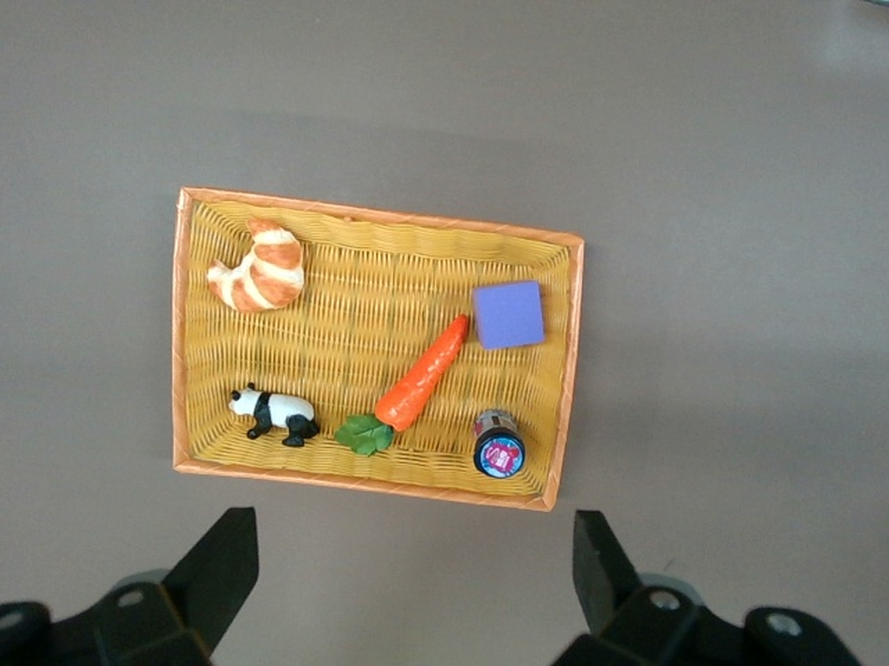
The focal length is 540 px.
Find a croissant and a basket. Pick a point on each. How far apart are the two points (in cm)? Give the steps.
Croissant: at (267, 280), depth ~ 52.9 cm
Basket: at (391, 276), depth ~ 58.2 cm
Gap in the image plane ~ 11.7 cm
Depth gap = 58.2 - 52.9 = 5.3 cm
Total distance = sqrt(gap in the image plane**2 + depth gap**2) = sqrt(11.7**2 + 5.3**2) = 12.8 cm
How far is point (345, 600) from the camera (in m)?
0.629
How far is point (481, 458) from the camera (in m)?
0.520
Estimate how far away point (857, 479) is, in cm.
62.5
